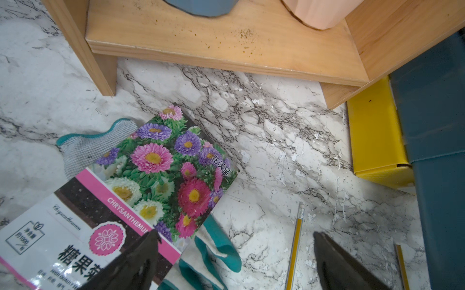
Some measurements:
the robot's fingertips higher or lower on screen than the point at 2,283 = higher
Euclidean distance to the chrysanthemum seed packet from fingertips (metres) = 0.100
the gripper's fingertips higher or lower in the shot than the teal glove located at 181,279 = higher
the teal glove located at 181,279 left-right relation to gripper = left
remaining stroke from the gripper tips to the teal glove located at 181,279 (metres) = 0.017
